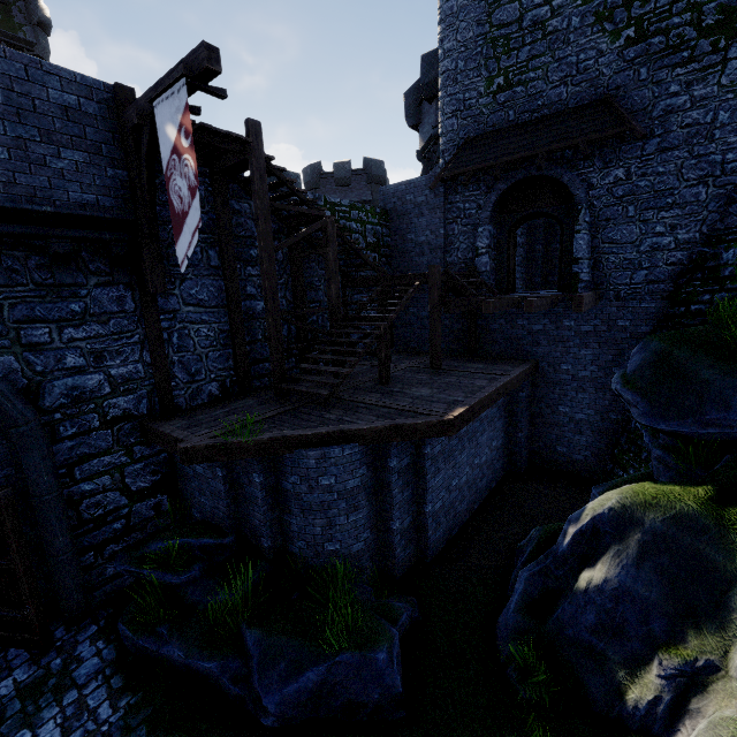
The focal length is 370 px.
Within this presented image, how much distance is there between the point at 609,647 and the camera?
5582mm

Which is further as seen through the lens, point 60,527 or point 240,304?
point 240,304

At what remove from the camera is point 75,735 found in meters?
5.71

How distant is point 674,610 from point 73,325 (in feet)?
37.7

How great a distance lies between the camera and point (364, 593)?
7.22 meters

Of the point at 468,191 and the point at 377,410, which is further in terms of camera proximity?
the point at 468,191

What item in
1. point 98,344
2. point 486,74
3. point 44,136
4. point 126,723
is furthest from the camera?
point 486,74

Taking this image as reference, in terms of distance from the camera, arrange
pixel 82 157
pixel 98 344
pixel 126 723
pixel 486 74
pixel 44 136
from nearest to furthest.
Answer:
pixel 126 723 < pixel 44 136 < pixel 82 157 < pixel 98 344 < pixel 486 74

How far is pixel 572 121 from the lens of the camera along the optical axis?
1094 cm

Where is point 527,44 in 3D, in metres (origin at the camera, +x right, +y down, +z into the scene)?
(4.99, -10.15, 11.54)

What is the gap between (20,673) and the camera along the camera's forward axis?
696 centimetres

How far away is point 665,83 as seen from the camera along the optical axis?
9.84m

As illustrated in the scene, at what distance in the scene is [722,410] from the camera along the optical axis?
648 cm

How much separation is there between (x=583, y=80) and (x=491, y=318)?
24.5ft

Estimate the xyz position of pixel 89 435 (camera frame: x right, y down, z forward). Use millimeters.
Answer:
(-5986, 1444, 7898)

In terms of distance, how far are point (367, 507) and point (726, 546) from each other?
5.81 metres

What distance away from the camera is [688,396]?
6953 millimetres

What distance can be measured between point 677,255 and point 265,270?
11.3 m

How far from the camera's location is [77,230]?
23.4ft

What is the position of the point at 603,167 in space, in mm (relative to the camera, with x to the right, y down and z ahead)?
(7015, -5986, 10977)

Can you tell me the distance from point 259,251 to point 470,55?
10675 millimetres

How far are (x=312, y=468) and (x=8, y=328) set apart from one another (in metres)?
6.17

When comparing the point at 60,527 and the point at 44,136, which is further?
the point at 60,527
